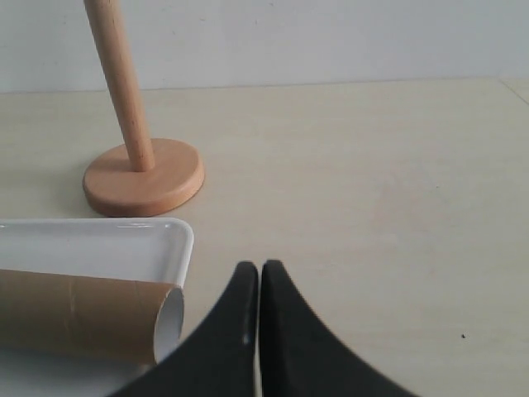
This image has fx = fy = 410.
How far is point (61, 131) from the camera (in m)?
0.560
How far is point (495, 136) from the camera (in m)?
0.495
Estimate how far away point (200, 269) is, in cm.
34.5
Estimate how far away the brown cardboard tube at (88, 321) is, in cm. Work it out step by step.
True size ~ 4.6 cm
Edge pixels: (86, 355), (92, 278)
Apparent size = sqrt((92 - 86)**2 + (355 - 278)**2) = 77 px
Distance = focal length * true size / apparent size = 410 * 4.6 / 77 = 24.5 cm
